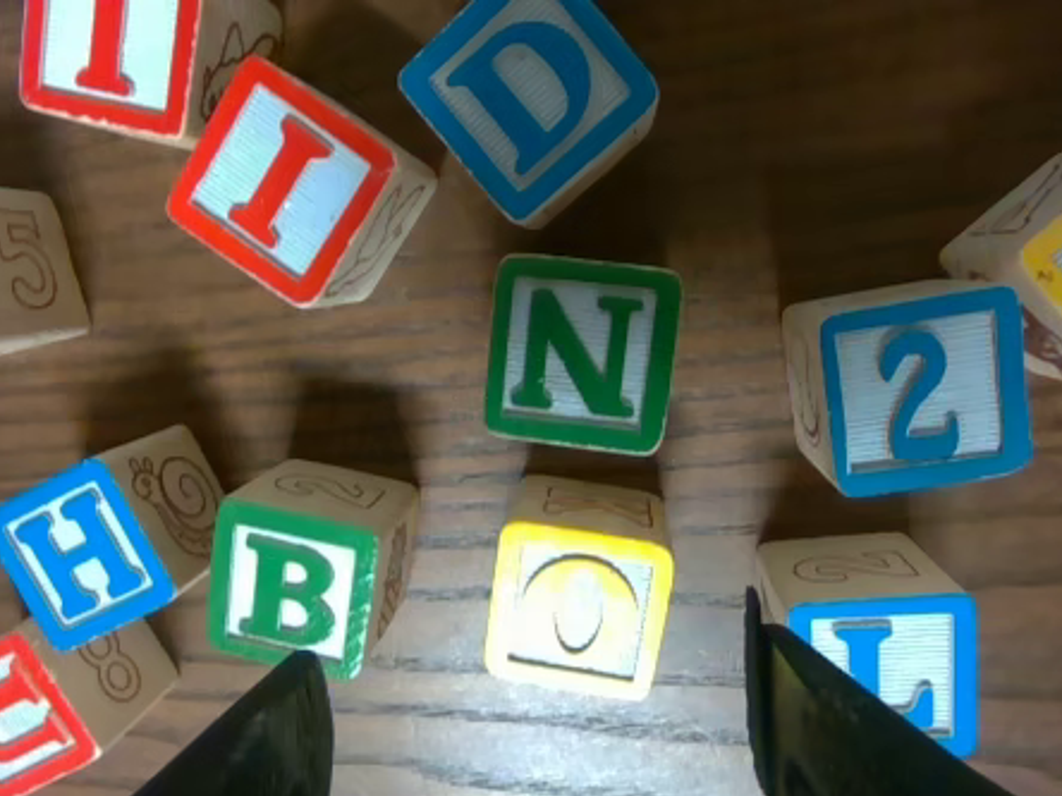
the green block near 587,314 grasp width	2.9 centimeters
